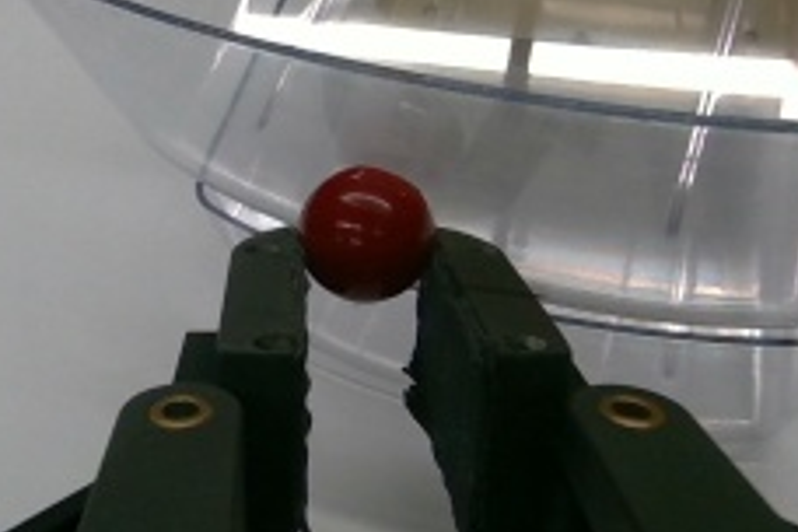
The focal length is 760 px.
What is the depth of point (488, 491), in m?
0.080
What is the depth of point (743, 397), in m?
0.171
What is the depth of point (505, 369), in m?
0.077
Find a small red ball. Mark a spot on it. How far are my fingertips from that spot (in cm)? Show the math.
Where the fingertips would meet: at (359, 303), depth ≈ 11.2 cm
Small red ball: at (365, 232), depth ≈ 10.7 cm
Forward = object depth - fingertip depth = 10.7 - 11.2 = -0.5 cm
Right of the fingertips ≈ 0.1 cm
Down from the fingertips ≈ -1.0 cm
Distance = sqrt(forward^2 + right^2 + down^2) = sqrt((-0.5)^2 + 0.1^2 + (-1.0)^2) = 1.1 cm
